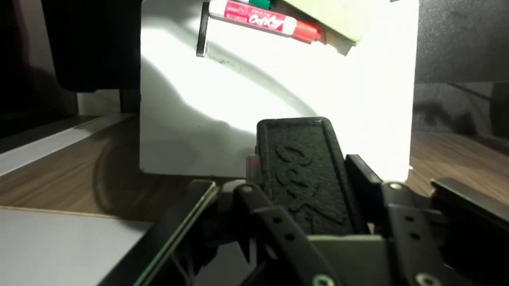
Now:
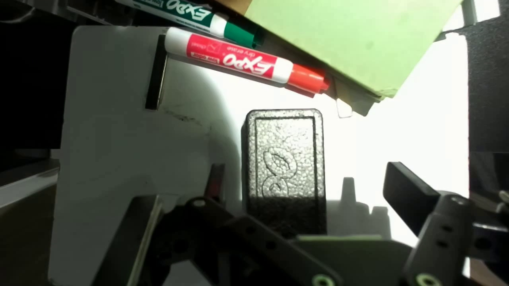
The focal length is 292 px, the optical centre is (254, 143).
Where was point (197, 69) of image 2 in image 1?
[230, 26]
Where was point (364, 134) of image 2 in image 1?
[344, 68]
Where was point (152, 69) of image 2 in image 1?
[199, 27]
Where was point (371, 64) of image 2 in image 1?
[347, 20]
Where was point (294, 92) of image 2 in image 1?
[297, 41]
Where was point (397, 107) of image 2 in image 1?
[367, 49]
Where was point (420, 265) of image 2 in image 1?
on the gripper
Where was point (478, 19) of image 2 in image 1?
out of view
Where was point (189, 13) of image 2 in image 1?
out of view
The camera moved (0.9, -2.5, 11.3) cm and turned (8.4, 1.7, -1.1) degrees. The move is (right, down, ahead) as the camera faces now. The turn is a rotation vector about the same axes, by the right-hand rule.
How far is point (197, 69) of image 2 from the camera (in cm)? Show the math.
Match in image 1: (230, 26)
Lens distortion: small
Corrected for the turn = (230, 26) rotated by (-8.4, -1.7, 1.1) degrees = (224, 73)
Parallax in x = 224 − 197 = 27 px
Pixels from centre = 224 − 254 = -30 px
Depth = (focal length × move right − pixels from centre × move ahead) ÷ parallax = (292 × 0.9 − (-30) × 11.3) ÷ 27 = (262.8 − (-339)) ÷ 27 = 601.8 ÷ 27 = 22.3 cm
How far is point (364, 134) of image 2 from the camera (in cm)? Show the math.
Match in image 1: (344, 68)
Lens distortion: small
Corrected for the turn = (344, 68) rotated by (-8.4, -1.7, 1.1) degrees = (333, 114)
Parallax in x = 333 − 364 = -31 px
Pixels from centre = 333 − 254 = 79 px
Depth = (focal length × move right − pixels from centre × move ahead) ÷ parallax = (292 × 0.9 − 79 × 11.3) ÷ (-31) = (262.8 − 892.7) ÷ (-31) = -629.9 ÷ (-31) = 20.3 cm
